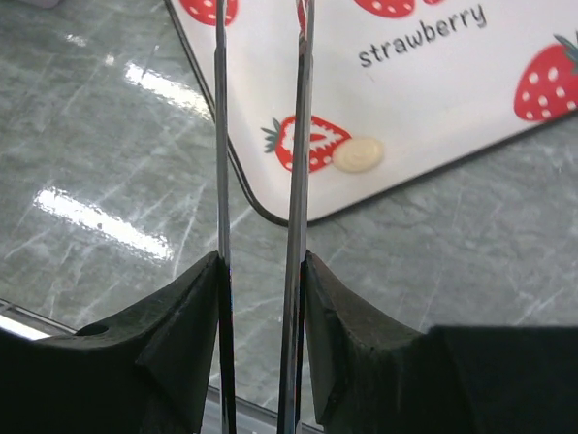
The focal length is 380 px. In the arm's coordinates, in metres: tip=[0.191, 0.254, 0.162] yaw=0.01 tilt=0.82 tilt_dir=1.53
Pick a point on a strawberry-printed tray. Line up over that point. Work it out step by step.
Strawberry-printed tray: pixel (433, 72)
Going straight down, the gripper lands at: (260, 228)
Offset right in the image ≈ 0.136 m
Offset up in the image ≈ 0.124 m
Image right, in the arm's axes = (cos(yaw), sin(yaw)) = (cos(0.01), sin(0.01)) = (1.000, 0.010)
Image up, in the arm's axes = (-sin(yaw), cos(yaw)) = (-0.010, 1.000)
Move = offset right × image right + offset up × image up = 0.136 × (1.000, 0.010) + 0.124 × (-0.010, 1.000) = (0.135, 0.125) m
Target = tip + move = (0.191, 0.254) + (0.135, 0.125) = (0.326, 0.379) m
Distance to move = √(0.135² + 0.125²) = 0.184 m
Lined up before moving (within 0.02 m)? 0.184 ≥ 0.02, so no
